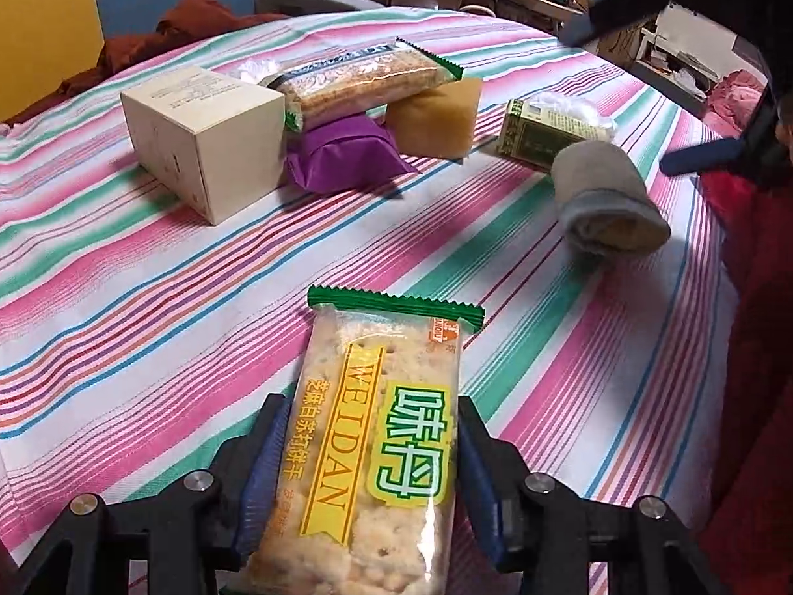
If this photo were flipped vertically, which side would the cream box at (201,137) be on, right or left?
Left
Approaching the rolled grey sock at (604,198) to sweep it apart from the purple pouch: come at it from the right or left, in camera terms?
Left
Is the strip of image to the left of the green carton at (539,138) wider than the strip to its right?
Yes
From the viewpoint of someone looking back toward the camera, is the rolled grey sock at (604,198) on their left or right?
Left
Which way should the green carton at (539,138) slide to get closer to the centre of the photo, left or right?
Left
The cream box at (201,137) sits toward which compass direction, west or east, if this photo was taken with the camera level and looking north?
West
